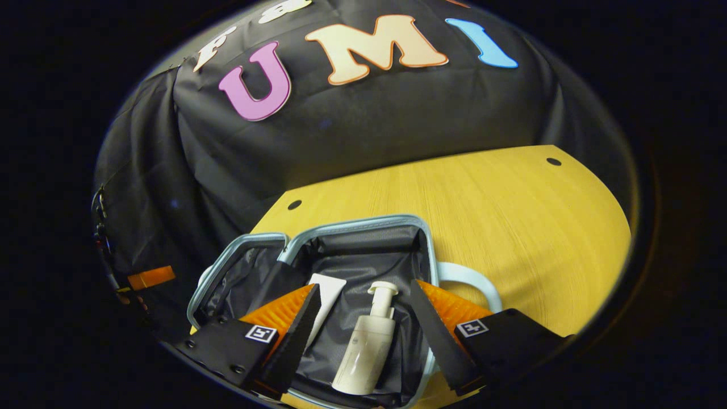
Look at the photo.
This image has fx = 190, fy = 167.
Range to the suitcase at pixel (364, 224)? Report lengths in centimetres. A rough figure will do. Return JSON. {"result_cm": 28}
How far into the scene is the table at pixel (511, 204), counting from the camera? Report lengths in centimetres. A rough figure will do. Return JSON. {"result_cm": 29}
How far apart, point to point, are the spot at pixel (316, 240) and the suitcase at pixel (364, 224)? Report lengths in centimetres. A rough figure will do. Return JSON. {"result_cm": 10}
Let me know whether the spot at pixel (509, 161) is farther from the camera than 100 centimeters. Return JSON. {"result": false}
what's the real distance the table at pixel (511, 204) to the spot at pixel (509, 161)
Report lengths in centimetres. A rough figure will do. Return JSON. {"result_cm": 26}
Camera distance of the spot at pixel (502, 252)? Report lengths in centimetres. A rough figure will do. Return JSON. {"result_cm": 22}
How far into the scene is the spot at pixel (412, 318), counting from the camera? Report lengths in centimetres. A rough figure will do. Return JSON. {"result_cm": 17}
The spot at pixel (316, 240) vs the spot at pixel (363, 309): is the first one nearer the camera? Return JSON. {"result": false}
